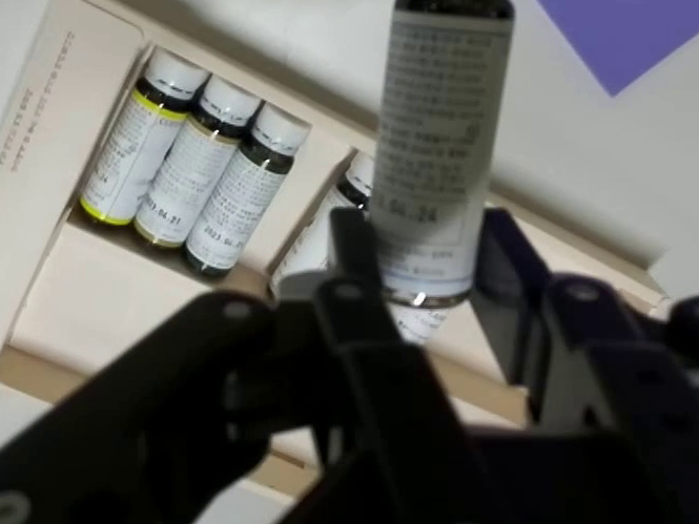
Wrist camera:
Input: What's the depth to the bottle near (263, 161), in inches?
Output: About 12.1 in
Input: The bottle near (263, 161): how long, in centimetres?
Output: About 7.9 cm
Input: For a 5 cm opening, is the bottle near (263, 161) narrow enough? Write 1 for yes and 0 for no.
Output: 1
